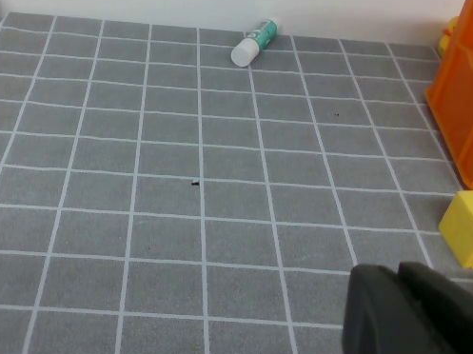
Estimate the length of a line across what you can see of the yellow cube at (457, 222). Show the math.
Physical size ≈ 4.2 cm
Edges: (457, 193), (457, 259)
Size in pixels = 259 - 193 = 66 px
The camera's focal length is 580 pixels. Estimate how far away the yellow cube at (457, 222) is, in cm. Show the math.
Depth = focal length × physical size / size in pixels = 580 × 4.2 / 66 = 36.9 cm
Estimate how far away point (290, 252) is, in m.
0.358
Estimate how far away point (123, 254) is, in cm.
34.4
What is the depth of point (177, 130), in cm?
44.0
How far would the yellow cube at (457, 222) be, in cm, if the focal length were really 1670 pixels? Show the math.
Depth = focal length × physical size / size in pixels = 1670 × 4.2 / 66 = 106.3 cm
